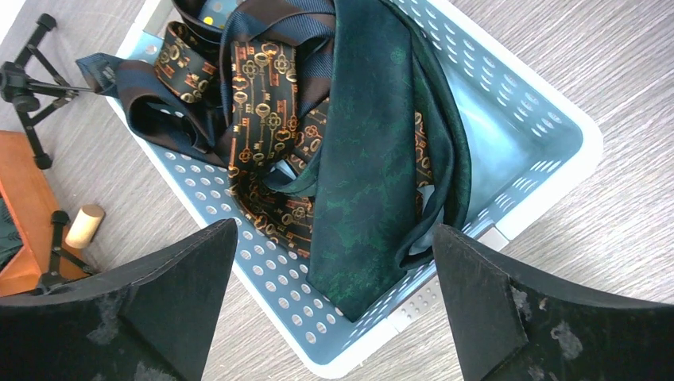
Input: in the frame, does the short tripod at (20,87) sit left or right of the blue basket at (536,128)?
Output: Left
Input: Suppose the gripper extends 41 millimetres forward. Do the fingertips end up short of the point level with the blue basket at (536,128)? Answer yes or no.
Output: Yes
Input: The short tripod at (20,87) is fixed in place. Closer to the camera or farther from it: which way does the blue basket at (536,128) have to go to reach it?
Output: Farther
